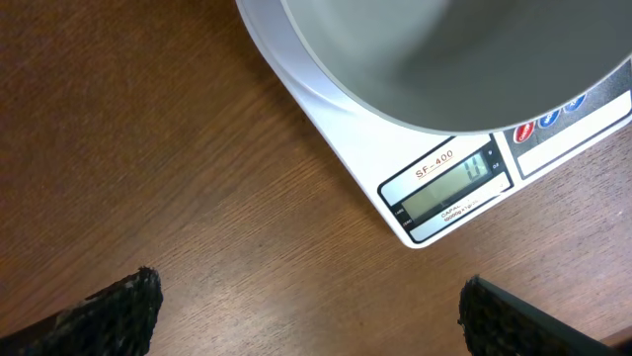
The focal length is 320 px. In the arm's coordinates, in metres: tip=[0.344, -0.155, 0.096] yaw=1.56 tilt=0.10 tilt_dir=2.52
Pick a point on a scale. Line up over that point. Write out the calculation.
Scale: pixel (433, 178)
Spot straight below the gripper: (305, 170)
Gap right in the image ≈ 0.071 m
Gap up in the image ≈ 0.002 m
Image right, in the arm's axes = (cos(yaw), sin(yaw)) = (cos(1.56), sin(1.56)) = (0.011, 1.000)
Image up, in the arm's axes = (-sin(yaw), cos(yaw)) = (-1.000, 0.011)
Move = gap right * image right + gap up * image up = 0.071 * (0.011, 1.000) + 0.002 * (-1.000, 0.011) = (-0.001, 0.071) m
Goal = tip + move = (0.344, -0.155) + (-0.001, 0.071) = (0.343, -0.084) m
Distance to move = sqrt((-0.001)^2 + 0.071^2) = 0.071 m
Lined up before the move (within 0.02 m)? 0.071 >= 0.02, so no
